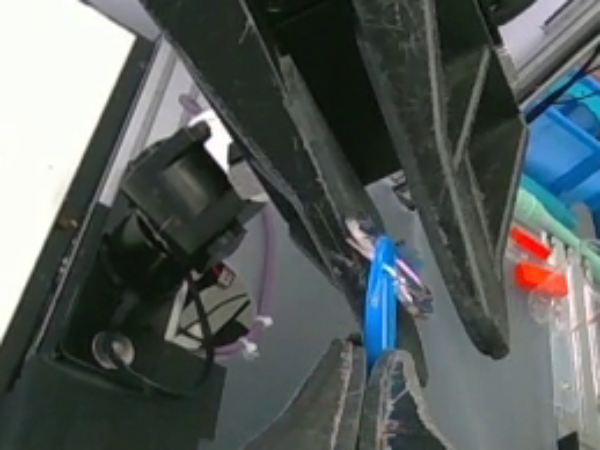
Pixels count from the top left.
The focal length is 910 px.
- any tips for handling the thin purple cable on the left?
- move it gently and avoid snagging or pulling it, since it's thin and could come loose.
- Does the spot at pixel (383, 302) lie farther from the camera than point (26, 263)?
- no
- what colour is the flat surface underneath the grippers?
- grey
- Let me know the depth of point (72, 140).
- 29.7 inches
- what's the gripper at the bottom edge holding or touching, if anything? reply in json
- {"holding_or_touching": "a slim blue plastic-looking piece"}
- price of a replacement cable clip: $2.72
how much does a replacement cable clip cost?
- a replacement cable clip costs $2.72.
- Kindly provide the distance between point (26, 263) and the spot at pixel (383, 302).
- 21.6 inches
